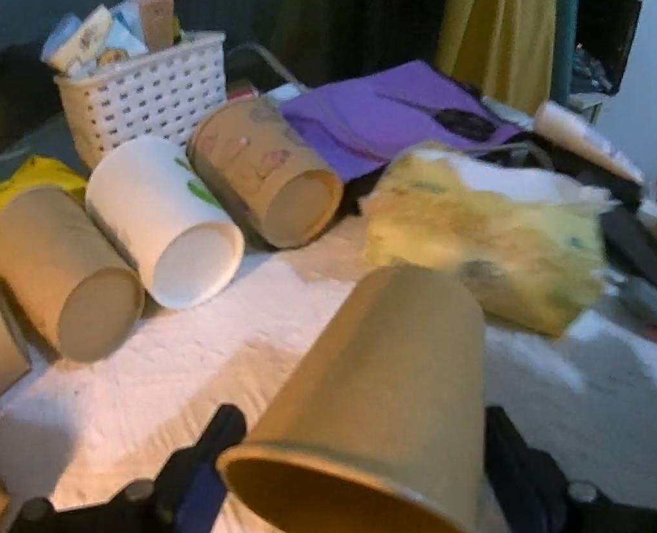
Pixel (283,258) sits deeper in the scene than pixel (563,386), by 6 cm.
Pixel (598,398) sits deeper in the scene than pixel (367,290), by 3 cm.
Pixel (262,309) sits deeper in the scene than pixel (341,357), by 11 cm.
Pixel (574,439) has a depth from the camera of 14 cm.
